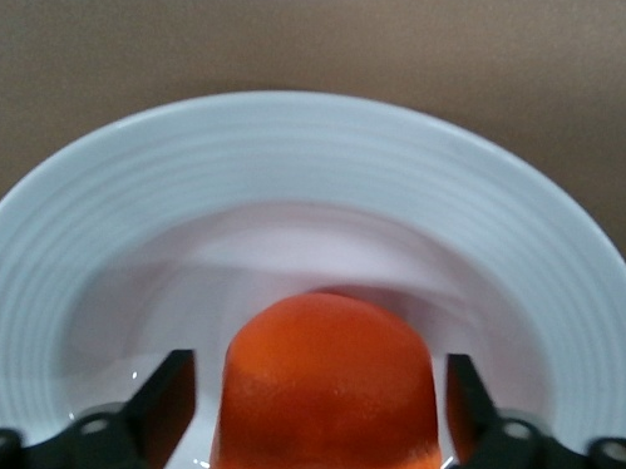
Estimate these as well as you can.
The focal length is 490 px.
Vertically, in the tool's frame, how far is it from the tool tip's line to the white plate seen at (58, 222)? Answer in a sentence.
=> In the wrist view, the vertical jog that puts the tool tip in line with the white plate seen at (58, 222) is 5.9 centimetres up.
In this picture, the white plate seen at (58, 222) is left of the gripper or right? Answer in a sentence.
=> To grasp the white plate seen at (58, 222), the jaws have to slide left.
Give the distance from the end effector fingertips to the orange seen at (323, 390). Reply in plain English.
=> Straight-line range from the fingertips to the orange seen at (323, 390): 4.4 centimetres.
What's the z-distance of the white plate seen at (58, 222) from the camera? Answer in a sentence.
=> The white plate seen at (58, 222) sits 13.1 centimetres from the camera.
